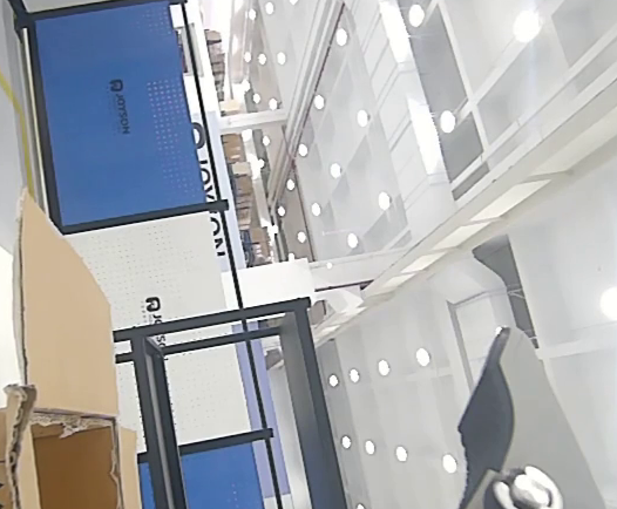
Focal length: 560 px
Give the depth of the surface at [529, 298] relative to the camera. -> 590.9 centimetres, roughly.
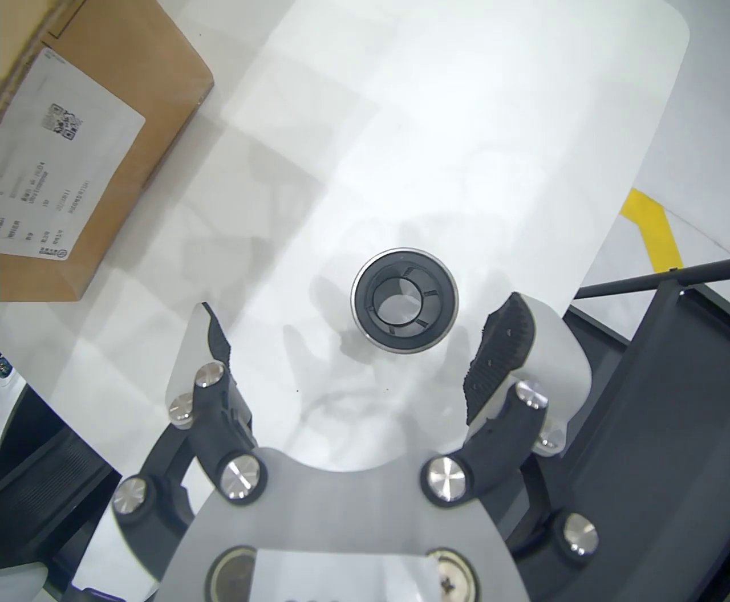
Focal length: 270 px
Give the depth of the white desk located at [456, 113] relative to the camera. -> 19.6 centimetres, roughly.
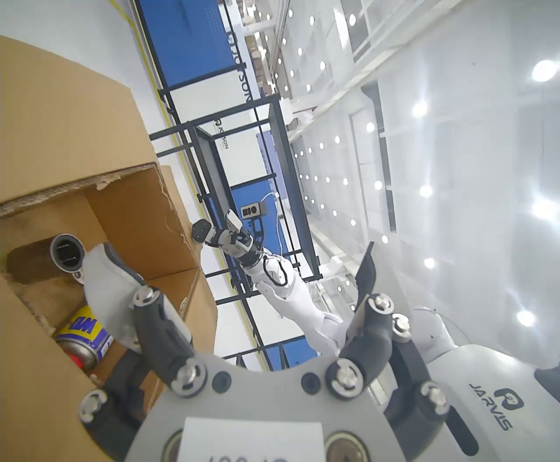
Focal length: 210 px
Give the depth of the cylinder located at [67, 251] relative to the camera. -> 25.0 centimetres, roughly.
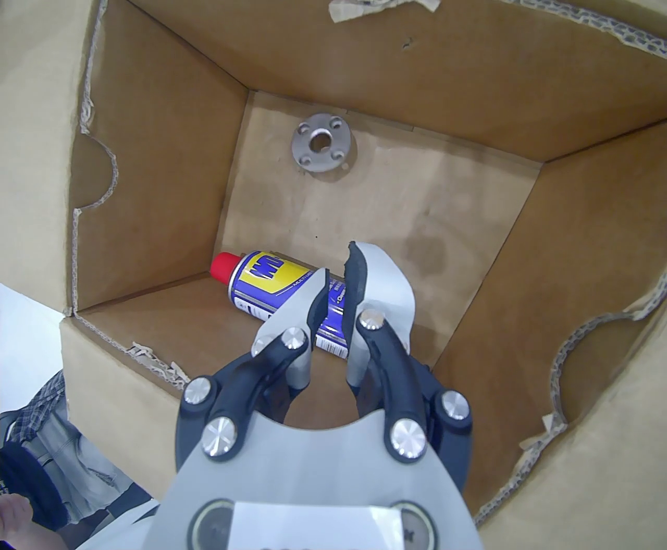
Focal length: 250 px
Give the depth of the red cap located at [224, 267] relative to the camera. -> 25.7 centimetres, roughly.
